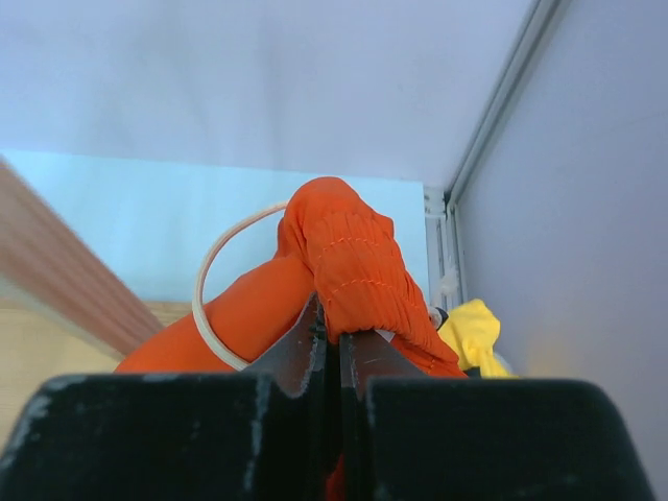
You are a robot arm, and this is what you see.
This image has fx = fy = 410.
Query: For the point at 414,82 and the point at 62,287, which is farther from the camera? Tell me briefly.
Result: Farther: the point at 414,82
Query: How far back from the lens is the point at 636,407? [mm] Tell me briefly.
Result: That's 331 mm.
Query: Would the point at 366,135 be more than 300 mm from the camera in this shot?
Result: yes
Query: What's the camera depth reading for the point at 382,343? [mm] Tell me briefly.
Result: It's roughly 96 mm from the lens.
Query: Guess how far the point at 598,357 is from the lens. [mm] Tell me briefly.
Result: 379 mm, roughly.
